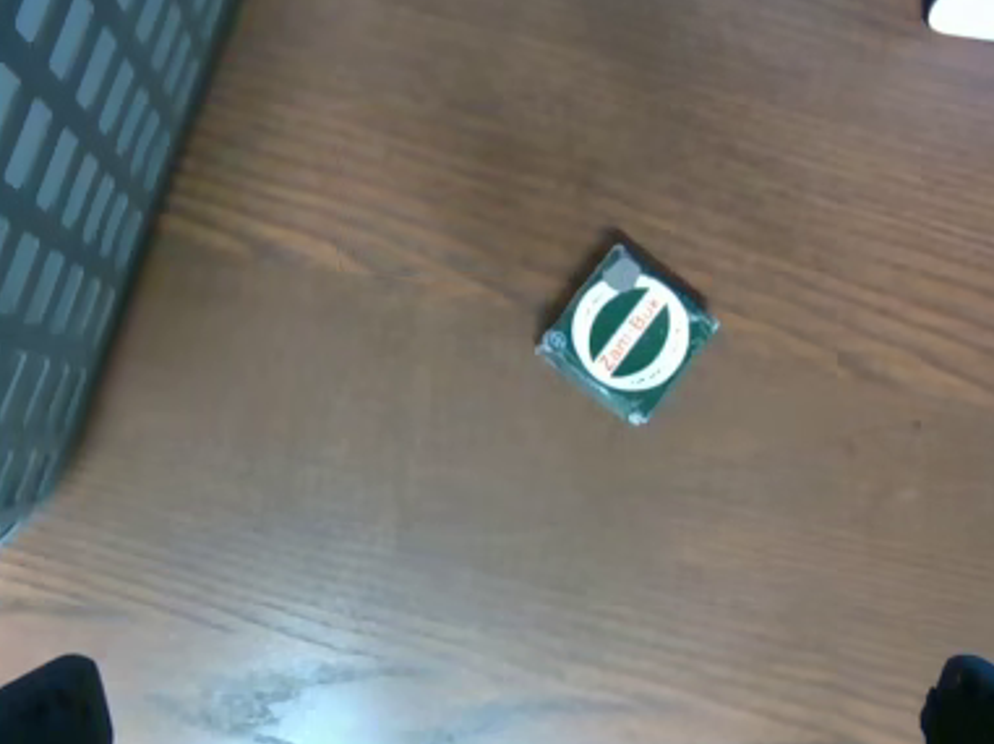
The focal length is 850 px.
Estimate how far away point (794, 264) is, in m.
0.441
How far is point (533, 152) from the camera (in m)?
0.435
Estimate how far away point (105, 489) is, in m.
0.404
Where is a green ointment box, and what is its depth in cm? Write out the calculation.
Pixel: (627, 338)
Endpoints: (587, 389), (671, 279)
Size in pixels = √((671 - 587)² + (389 - 279)²) = 138 px
Actual size ≈ 6.7 cm
Distance = focal length · actual size / size in pixels = 850 · 6.7 / 138 = 41.3 cm
